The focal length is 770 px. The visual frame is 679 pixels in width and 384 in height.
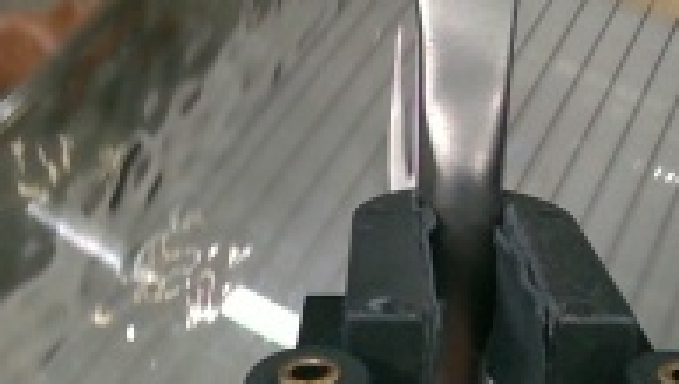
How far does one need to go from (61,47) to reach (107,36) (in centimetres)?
1.2

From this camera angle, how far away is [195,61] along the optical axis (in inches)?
7.53

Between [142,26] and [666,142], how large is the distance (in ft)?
0.501

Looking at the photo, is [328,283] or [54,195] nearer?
[54,195]

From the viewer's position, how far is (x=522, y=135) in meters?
0.227

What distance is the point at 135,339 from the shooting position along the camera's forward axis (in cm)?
19.5

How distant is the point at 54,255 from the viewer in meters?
0.178

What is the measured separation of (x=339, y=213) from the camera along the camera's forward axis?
21.3 centimetres

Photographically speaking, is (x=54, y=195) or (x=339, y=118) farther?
(x=339, y=118)

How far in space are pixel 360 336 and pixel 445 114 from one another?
25 mm

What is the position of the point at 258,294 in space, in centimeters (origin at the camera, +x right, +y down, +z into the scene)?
(-2.1, 2.7, 20.1)

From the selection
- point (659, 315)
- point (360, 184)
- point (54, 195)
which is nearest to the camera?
point (54, 195)

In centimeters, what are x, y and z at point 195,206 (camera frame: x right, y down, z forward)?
(-4.0, 0.4, 21.5)

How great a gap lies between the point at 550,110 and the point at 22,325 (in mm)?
157

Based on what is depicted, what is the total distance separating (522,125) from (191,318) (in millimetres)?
111

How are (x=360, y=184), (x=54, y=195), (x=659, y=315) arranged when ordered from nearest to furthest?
(x=54, y=195), (x=659, y=315), (x=360, y=184)

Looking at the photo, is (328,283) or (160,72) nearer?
(160,72)

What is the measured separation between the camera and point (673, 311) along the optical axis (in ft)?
0.644

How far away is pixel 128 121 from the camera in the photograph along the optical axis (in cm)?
17.7

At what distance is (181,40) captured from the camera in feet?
0.597

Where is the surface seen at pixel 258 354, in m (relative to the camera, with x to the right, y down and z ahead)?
(-0.020, 0.041, 0.193)

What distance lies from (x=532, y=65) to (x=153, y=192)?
0.406 feet

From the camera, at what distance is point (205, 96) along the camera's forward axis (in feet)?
0.668
